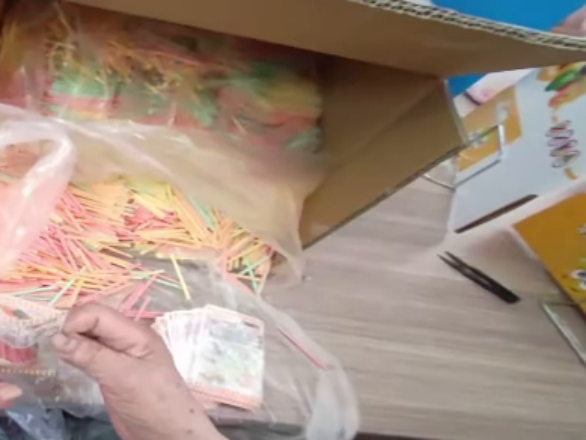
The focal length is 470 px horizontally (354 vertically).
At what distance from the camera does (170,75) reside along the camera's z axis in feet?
1.622

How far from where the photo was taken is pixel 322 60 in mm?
630

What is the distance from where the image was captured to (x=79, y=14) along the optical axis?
0.426 meters

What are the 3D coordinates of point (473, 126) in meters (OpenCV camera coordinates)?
(0.298, -0.229, 1.094)

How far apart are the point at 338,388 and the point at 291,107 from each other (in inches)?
15.56

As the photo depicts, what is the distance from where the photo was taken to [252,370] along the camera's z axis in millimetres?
462

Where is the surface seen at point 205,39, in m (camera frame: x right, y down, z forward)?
(-0.087, -0.263, 0.526)

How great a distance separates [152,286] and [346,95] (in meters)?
0.362

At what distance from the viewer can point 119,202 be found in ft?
1.479

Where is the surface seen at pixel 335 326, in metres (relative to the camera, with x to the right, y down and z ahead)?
(0.039, 0.151, 0.580)

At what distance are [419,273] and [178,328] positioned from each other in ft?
1.252

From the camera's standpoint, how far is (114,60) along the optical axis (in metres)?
0.443

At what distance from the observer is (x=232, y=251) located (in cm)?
53.9

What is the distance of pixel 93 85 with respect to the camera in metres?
0.441

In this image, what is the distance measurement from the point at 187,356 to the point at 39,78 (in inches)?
14.76

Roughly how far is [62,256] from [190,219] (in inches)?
6.16

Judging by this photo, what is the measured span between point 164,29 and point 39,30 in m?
0.142

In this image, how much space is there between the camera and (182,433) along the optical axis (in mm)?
280
